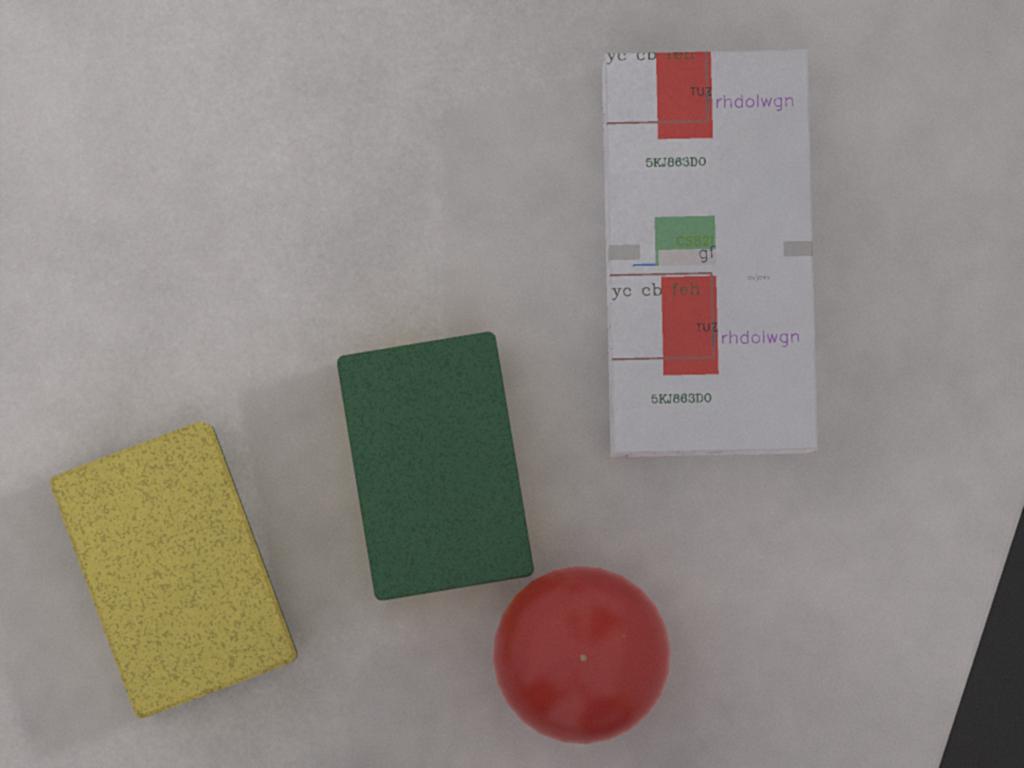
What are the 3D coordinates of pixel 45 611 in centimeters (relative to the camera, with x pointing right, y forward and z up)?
(-20.4, 153.4, -9.9)

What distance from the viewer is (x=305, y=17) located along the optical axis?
154.6 cm

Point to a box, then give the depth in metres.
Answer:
(709, 253), 1.481 metres

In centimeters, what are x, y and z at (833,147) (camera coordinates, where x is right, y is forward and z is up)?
(14.1, 154.2, 10.4)

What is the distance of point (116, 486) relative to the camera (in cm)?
150.1

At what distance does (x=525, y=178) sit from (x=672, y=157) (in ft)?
0.282

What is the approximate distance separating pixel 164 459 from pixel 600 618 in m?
0.200

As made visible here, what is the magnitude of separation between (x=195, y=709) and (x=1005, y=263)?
0.405 m

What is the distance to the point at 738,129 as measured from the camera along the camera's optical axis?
1.483 metres

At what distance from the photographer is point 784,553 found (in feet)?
5.032

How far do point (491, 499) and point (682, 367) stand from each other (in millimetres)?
101

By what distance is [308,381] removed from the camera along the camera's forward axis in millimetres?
1538

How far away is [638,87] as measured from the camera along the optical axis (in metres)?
1.484

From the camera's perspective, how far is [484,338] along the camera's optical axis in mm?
1505

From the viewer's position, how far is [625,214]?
1.482m
